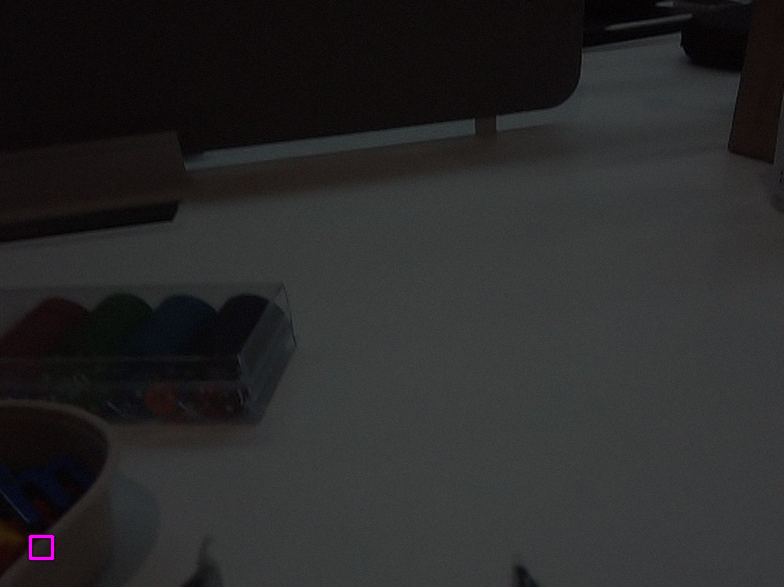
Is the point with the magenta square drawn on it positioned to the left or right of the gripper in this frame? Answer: left
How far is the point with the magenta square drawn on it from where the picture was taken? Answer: 21.7 centimeters
